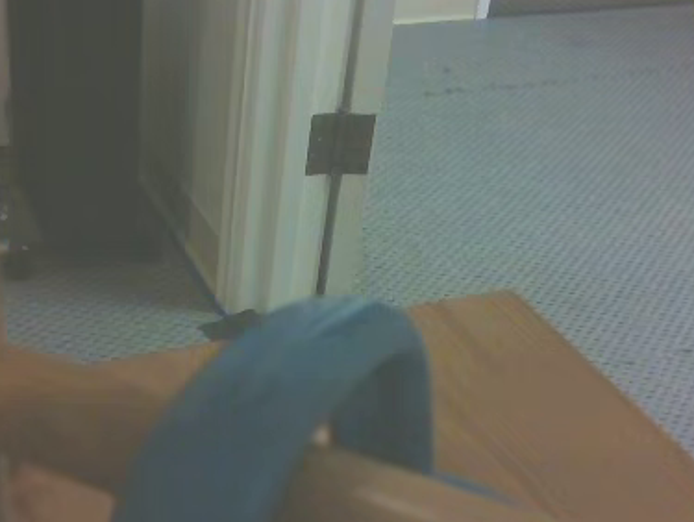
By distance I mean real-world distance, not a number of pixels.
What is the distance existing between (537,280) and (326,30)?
703 mm

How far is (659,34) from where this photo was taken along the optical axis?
3.343 meters

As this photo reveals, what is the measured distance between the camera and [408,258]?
213.5 cm

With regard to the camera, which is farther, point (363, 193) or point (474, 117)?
point (474, 117)

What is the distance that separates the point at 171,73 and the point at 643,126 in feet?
4.202

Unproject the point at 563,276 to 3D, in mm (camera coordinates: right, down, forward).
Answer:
(404, 30, 2148)

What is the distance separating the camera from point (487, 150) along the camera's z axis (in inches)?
101.10

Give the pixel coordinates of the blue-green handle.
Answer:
[269,452]

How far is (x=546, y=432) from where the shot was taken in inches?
18.50

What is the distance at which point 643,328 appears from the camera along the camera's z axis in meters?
2.028

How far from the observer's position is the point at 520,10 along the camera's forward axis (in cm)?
334.0

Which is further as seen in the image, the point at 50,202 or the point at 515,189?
the point at 515,189

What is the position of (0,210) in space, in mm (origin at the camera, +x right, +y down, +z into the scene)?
(-624, -92, 2035)

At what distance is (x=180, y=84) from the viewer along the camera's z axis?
195.1 centimetres

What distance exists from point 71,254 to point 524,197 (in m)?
0.957

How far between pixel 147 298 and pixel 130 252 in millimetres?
148

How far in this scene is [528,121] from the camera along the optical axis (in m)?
2.727

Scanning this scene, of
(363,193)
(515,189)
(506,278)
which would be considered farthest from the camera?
(515,189)
